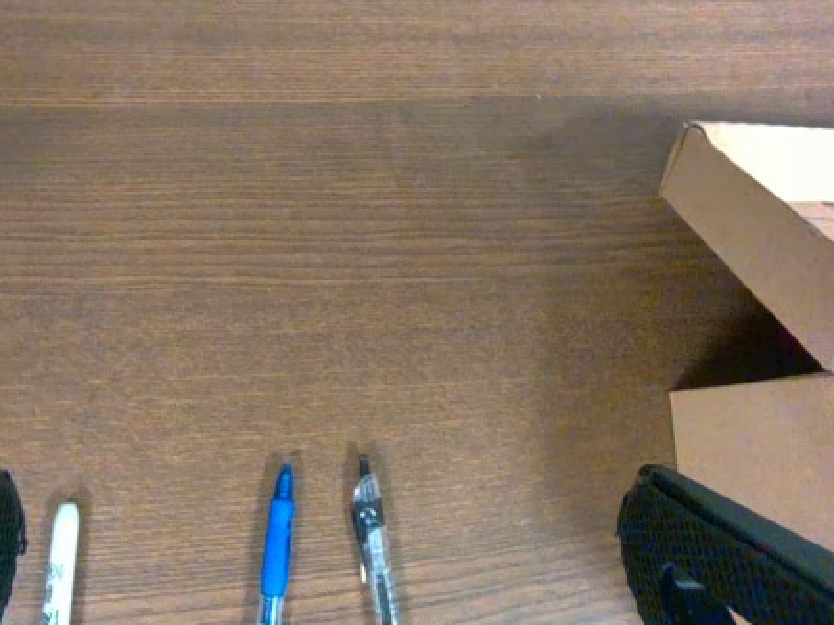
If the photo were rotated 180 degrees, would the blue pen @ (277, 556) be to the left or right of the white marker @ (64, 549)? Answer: left
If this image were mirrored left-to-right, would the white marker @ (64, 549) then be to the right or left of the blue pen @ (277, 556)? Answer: right
